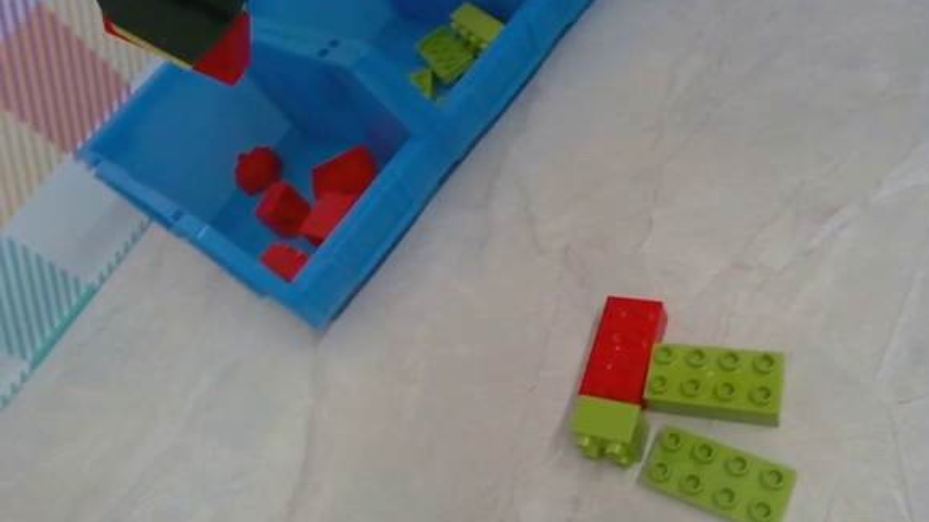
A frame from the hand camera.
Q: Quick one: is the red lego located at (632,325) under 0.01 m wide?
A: no
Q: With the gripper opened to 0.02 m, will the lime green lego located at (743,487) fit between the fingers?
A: no
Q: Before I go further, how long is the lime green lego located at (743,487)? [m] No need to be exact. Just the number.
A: 0.06
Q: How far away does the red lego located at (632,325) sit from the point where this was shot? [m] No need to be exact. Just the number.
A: 0.34
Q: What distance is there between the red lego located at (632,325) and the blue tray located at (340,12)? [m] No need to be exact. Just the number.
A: 0.43
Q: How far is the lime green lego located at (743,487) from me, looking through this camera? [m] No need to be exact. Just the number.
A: 0.29
